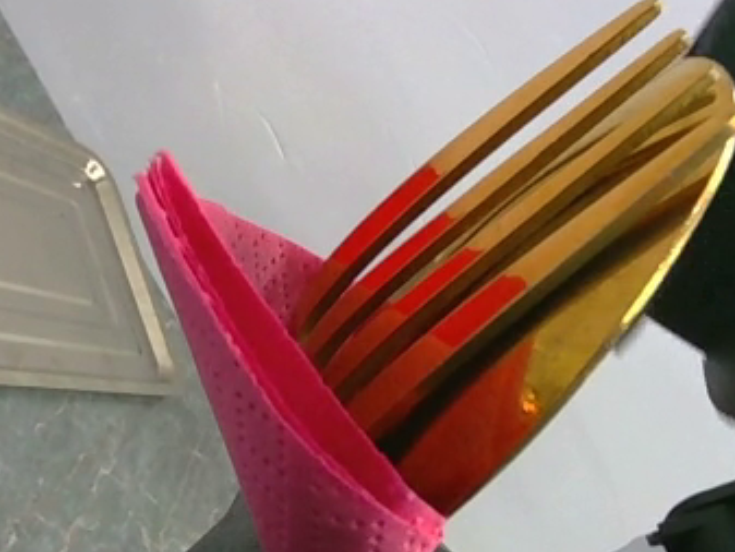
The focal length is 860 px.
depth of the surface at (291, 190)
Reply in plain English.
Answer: In this image, the depth of the surface at (291, 190) is roughly 0.846 meters.
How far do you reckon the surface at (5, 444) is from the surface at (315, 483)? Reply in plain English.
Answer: The surface at (315, 483) lies at a distance from the surface at (5, 444) of about 0.526 meters.
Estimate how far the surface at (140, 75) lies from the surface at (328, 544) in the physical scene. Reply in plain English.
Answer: From the surface at (328, 544) to the surface at (140, 75) it is 0.826 meters.
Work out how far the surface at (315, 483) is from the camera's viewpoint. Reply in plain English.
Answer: Relative to the camera, the surface at (315, 483) sits at a depth of 0.079 meters.
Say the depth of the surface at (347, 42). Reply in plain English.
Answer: The distance between the lens and the surface at (347, 42) is 0.814 meters.
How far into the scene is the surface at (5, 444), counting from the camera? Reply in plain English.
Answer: The surface at (5, 444) lies at roughly 0.542 meters from the camera.
